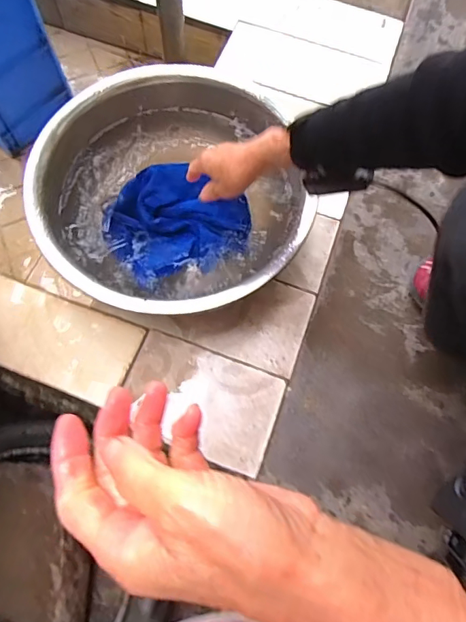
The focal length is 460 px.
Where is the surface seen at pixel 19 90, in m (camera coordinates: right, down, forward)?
(-0.360, -0.371, 0.754)

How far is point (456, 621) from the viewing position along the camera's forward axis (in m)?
0.180

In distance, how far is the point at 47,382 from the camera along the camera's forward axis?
0.602 m

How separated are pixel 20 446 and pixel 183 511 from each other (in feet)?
1.790

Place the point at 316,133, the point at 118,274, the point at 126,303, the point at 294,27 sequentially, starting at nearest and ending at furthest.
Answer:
the point at 316,133 < the point at 126,303 < the point at 118,274 < the point at 294,27

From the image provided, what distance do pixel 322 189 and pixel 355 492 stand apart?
373mm

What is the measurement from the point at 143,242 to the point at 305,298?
24.2 cm

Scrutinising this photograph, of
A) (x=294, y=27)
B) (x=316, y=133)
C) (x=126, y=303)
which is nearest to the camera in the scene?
(x=316, y=133)

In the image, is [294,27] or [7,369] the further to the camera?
[294,27]

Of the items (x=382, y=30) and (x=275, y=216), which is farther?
(x=382, y=30)

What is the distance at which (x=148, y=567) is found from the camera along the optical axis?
0.184 m

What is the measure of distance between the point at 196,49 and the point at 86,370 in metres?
0.622

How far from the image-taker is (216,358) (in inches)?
24.58

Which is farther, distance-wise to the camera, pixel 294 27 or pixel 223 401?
pixel 294 27

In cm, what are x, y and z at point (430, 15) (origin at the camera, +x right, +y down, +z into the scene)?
(37.2, -55.6, 81.1)

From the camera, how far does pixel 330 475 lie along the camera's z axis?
58.8 cm

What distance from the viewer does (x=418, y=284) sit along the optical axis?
63.9 centimetres

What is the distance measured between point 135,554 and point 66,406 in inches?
18.19

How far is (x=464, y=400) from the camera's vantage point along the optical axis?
60.9 centimetres

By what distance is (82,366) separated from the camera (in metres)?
0.606

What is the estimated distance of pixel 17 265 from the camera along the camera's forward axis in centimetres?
78.6

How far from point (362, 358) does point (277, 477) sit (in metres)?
0.194

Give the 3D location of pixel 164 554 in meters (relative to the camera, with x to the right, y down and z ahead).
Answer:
(-0.026, 0.092, 0.181)
